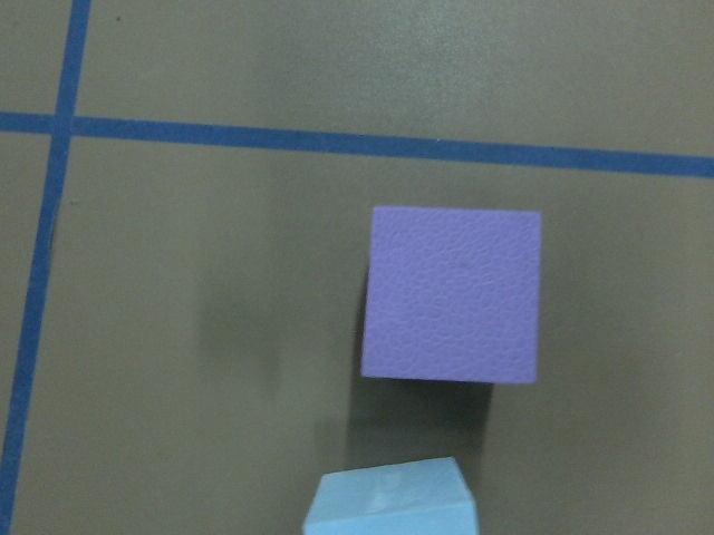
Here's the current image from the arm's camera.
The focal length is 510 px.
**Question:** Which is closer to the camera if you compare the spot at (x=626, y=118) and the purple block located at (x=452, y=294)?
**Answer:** The purple block located at (x=452, y=294)

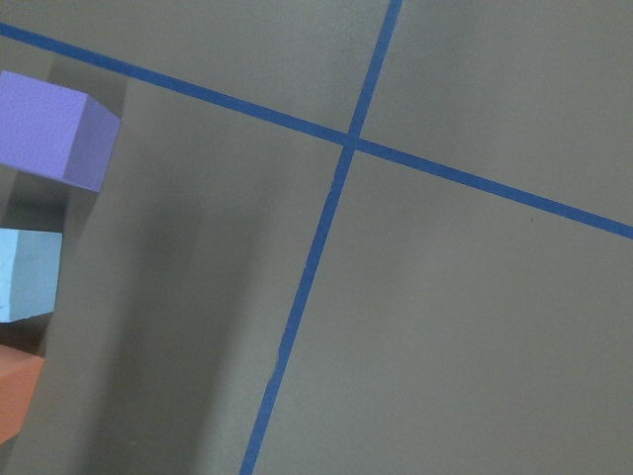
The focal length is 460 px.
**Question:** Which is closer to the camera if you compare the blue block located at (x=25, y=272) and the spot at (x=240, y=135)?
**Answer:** The blue block located at (x=25, y=272)

